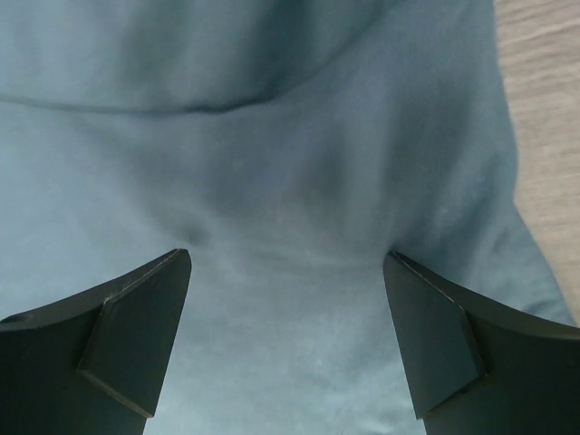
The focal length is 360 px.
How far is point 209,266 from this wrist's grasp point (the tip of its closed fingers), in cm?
3.8

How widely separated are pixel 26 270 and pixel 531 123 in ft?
0.773

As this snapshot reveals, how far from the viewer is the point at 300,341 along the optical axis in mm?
177

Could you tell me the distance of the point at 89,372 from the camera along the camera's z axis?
0.078 m

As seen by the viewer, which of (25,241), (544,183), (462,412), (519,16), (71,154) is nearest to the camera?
(462,412)

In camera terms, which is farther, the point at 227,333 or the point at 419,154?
the point at 227,333

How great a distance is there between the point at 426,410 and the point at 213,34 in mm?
138

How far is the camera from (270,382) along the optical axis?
0.638 feet

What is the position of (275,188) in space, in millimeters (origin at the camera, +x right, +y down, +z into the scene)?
(-7, -12, 142)

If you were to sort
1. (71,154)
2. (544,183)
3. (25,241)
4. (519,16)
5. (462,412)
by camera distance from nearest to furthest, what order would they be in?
(462,412) → (519,16) → (544,183) → (71,154) → (25,241)

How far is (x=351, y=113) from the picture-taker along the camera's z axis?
126 millimetres

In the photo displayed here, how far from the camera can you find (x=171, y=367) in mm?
200

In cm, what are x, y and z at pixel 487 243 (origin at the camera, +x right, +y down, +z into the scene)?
(7.8, 1.0, 14.0)

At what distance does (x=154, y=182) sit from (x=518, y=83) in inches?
5.47

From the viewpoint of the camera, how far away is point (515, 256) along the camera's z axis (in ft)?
0.461

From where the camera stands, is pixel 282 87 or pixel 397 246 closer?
pixel 282 87

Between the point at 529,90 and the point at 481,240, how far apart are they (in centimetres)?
5.7

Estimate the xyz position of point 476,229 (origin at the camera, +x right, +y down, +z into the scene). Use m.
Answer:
(0.072, 0.005, 0.138)

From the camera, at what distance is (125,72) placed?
0.130m

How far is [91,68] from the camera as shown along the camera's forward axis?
0.131 metres

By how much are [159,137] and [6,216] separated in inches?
3.71

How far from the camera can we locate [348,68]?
4.69 inches

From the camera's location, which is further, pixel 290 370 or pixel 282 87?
pixel 290 370

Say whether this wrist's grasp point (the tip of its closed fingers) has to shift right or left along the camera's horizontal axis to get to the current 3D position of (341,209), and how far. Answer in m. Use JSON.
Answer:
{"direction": "right", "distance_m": 0.023}

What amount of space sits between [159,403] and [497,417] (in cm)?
20.4

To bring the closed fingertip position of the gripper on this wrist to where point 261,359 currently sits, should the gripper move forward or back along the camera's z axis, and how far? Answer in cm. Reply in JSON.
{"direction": "forward", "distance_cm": 3.8}

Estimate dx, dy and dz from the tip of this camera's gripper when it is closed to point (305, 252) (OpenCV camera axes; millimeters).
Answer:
(9, -3, 4)
